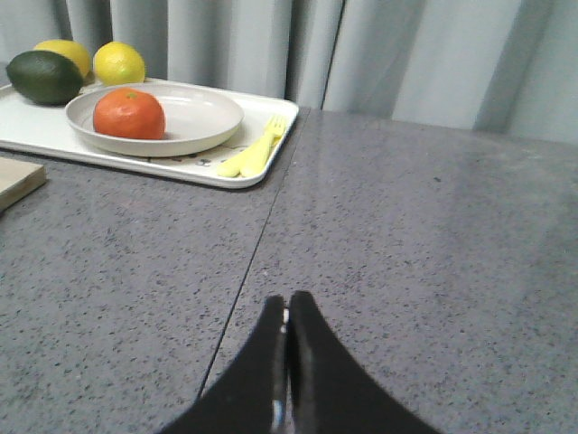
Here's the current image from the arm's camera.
**Can you tell how far the spot at pixel (23, 335) is from the camera?**
About 26.5 cm from the camera.

**Could you estimate how far the spot at pixel (400, 248) is from the camera?**
Approximately 38.4 cm.

**What's the distance between the spot at pixel (23, 335) and the spot at pixel (470, 23)?**
62.7 cm or so.

**Next, the distance between the spot at pixel (400, 248) and the spot at pixel (207, 124).**
Straight line: 31.6 cm.

**Quick one: depth of the spot at pixel (569, 380)?**
Estimated at 27.6 cm.

**What distance is there between the spot at pixel (179, 411) and the spot at pixel (569, 380)?**
Somewhere around 23.4 cm.

